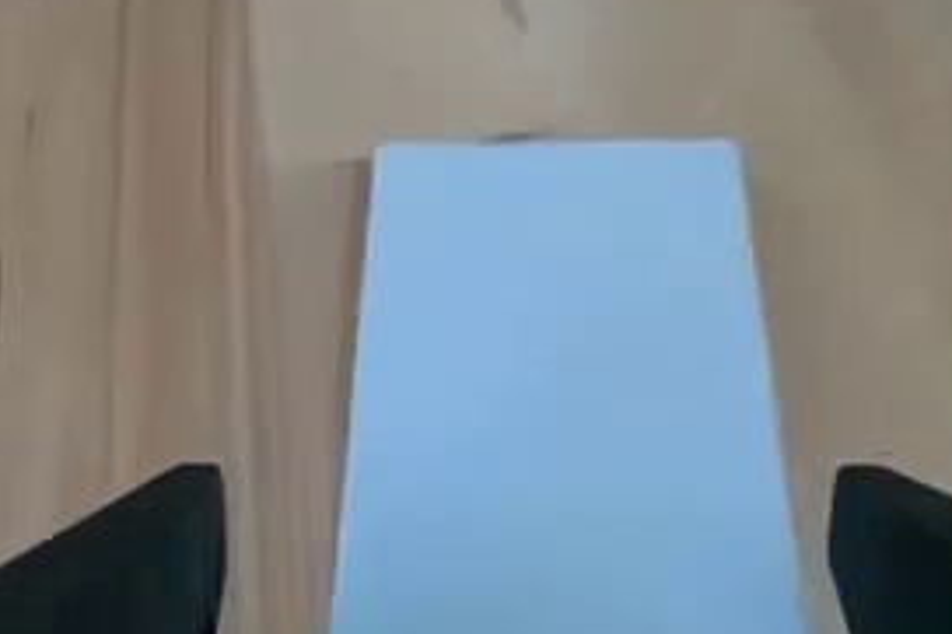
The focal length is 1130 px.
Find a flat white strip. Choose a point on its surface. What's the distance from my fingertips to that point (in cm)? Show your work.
Where the fingertips would meet: pixel (551, 523), depth ≈ 10.9 cm
Flat white strip: pixel (551, 506), depth ≈ 12.9 cm
Ahead = object depth − fingertip depth = 12.9 − 10.9 = 2.0 cm
Right of the fingertips ≈ 0.2 cm
Down from the fingertips ≈ 0.1 cm
Distance = √(ahead² + right² + down²) = √(2.0² + 0.2² + 0.1²) = 2.0 cm
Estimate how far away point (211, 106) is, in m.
0.176
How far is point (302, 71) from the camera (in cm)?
17.9
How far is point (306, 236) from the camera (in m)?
0.160
